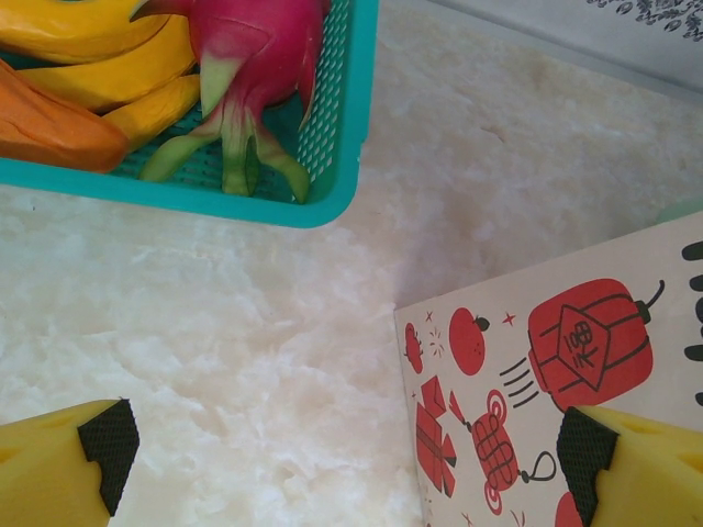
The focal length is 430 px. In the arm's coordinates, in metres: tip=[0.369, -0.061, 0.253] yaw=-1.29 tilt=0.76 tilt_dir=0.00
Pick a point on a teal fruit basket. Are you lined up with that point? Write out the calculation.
Teal fruit basket: at (327, 145)
Where the gripper would land if lowered vertically: (262, 396)
Gap right in the image ≈ 0.026 m
Gap up in the image ≈ 0.160 m
Image right, in the arm's axes = (cos(yaw), sin(yaw)) = (cos(-1.29), sin(-1.29)) = (0.277, -0.961)
Image up, in the arm's axes = (-sin(yaw), cos(yaw)) = (0.961, 0.277)
Move = gap right × image right + gap up × image up = 0.026 × (0.277, -0.961) + 0.160 × (0.961, 0.277) = (0.161, 0.019) m
Goal = tip + move = (0.369, -0.061) + (0.161, 0.019) = (0.530, -0.042) m
Length of the move = √(0.161² + 0.019²) = 0.162 m
Lined up (within 0.02 m)? 0.162 ≥ 0.02, so no
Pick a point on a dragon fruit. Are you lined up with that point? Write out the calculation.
Dragon fruit: at (257, 48)
Where the gripper would land if lowered vertically: (262, 396)
Gap right in the image ≈ -0.024 m
Gap up in the image ≈ 0.220 m
Image right, in the arm's axes = (cos(yaw), sin(yaw)) = (cos(-1.29), sin(-1.29)) = (0.277, -0.961)
Image up, in the arm's axes = (-sin(yaw), cos(yaw)) = (0.961, 0.277)
Move = gap right × image right + gap up × image up = -0.024 × (0.277, -0.961) + 0.220 × (0.961, 0.277) = (0.205, 0.084) m
Goal = tip + move = (0.369, -0.061) + (0.205, 0.084) = (0.574, 0.023) m
Length of the move = √(0.205² + 0.084²) = 0.222 m
Lined up (within 0.02 m)? 0.222 ≥ 0.02, so no
